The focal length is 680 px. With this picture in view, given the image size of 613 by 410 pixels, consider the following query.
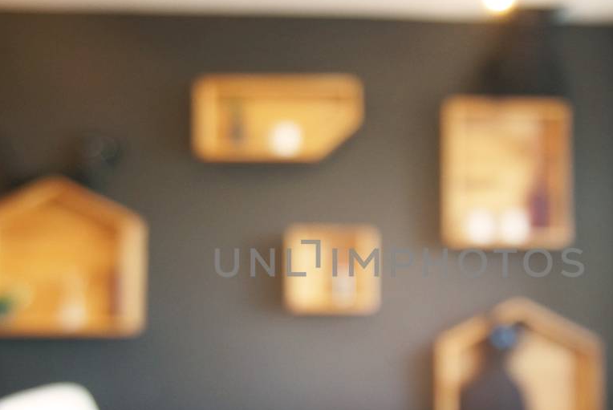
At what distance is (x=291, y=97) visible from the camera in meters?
3.62

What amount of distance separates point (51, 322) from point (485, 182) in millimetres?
2311

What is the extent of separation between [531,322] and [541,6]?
1614 millimetres

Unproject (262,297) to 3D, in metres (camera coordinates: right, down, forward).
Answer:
(-0.22, 0.48, 3.57)

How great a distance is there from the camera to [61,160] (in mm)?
3742

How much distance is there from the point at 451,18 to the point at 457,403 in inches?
80.1

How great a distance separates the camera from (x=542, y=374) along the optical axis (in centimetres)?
337

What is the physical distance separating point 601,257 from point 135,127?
2.55 meters

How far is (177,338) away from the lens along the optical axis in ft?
11.7

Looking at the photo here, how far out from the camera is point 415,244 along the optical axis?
3549 millimetres

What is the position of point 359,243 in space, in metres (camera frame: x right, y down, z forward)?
(0.28, 0.20, 3.46)

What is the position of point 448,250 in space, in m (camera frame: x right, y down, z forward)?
(0.75, 0.24, 3.53)

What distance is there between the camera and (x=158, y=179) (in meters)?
3.69

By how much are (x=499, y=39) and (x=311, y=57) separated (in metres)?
1.00

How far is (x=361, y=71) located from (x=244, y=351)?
62.5 inches

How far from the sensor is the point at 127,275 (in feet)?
11.4

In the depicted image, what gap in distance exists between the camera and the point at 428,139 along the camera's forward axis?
3.60 meters

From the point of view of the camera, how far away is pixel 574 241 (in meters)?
3.48
